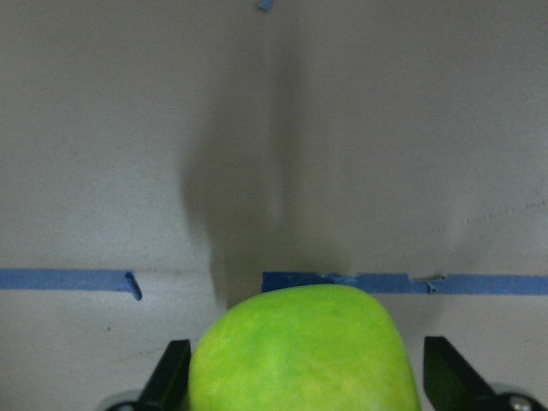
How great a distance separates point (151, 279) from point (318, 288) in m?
0.07

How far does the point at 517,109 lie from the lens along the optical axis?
0.14 metres

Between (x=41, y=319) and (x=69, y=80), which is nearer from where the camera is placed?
(x=69, y=80)

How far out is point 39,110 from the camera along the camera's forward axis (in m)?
0.13

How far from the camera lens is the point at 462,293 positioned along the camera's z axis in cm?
16.4

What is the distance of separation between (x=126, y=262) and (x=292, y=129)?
0.08 meters

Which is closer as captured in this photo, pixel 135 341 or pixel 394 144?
pixel 394 144

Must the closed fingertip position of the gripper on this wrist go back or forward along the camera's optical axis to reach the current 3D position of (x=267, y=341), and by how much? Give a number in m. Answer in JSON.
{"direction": "back", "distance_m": 0.027}

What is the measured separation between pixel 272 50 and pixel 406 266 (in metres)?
0.10

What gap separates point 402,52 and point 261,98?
0.05m

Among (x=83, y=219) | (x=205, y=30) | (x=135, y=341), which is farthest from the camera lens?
(x=135, y=341)

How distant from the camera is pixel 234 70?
0.13 meters

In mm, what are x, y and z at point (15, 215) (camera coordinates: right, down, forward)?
(-97, 5, 146)

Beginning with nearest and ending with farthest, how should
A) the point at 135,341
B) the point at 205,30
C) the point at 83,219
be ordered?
the point at 205,30, the point at 83,219, the point at 135,341

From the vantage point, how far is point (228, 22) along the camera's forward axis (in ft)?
0.40

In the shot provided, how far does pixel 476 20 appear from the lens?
12.4 cm

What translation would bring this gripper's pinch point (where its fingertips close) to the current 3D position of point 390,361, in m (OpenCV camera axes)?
(0.028, -0.004, -0.021)

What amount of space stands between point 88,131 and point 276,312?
0.09 meters

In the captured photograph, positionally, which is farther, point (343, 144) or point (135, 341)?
point (135, 341)

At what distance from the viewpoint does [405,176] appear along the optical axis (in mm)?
144

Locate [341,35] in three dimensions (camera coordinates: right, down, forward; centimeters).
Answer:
(2.0, -5.3, 12.5)

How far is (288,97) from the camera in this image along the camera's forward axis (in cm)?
13.2

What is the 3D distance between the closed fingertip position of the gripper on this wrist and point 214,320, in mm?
40

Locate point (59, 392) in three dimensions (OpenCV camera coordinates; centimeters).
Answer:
(-10.1, 8.7, 18.0)

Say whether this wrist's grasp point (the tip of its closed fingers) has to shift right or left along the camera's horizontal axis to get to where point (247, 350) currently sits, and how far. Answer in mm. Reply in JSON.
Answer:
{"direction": "left", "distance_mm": 21}

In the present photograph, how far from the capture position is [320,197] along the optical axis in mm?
146

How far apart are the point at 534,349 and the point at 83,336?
19.9 centimetres
